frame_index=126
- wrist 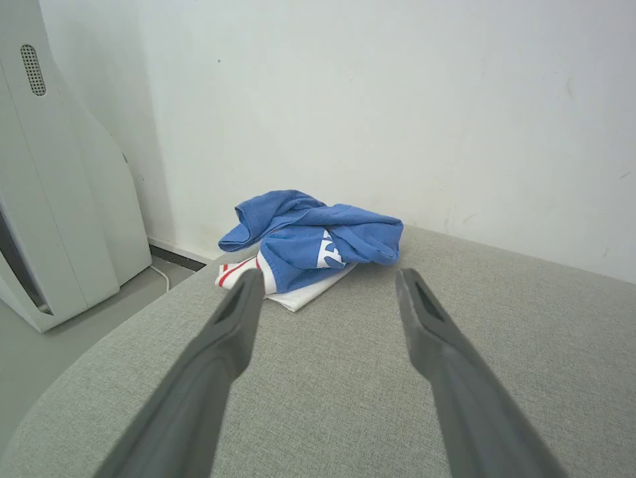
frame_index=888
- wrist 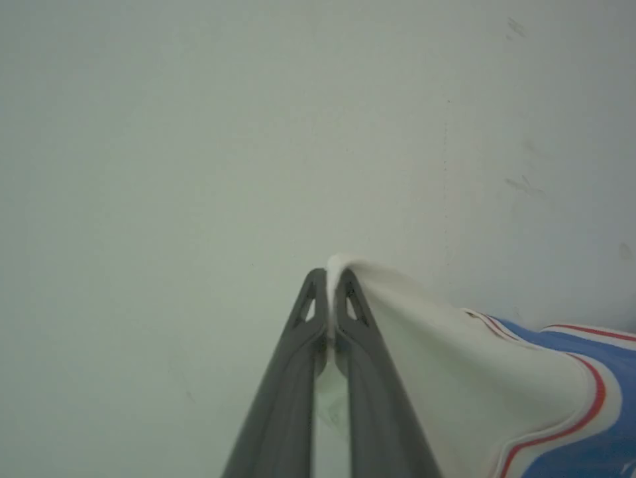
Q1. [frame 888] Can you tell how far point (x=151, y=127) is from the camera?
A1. 200 mm

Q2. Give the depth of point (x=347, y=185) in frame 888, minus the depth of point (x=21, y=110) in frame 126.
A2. -418 mm

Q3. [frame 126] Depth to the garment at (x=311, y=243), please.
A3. 341 mm

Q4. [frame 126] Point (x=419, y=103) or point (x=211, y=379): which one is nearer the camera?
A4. point (x=211, y=379)

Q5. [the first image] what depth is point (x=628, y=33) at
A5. 383 mm

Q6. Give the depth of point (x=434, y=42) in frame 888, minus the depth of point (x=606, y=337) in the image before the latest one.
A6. -100 mm

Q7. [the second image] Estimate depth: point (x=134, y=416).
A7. 218 mm

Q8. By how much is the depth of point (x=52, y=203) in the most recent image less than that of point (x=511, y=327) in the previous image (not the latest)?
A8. 104 mm

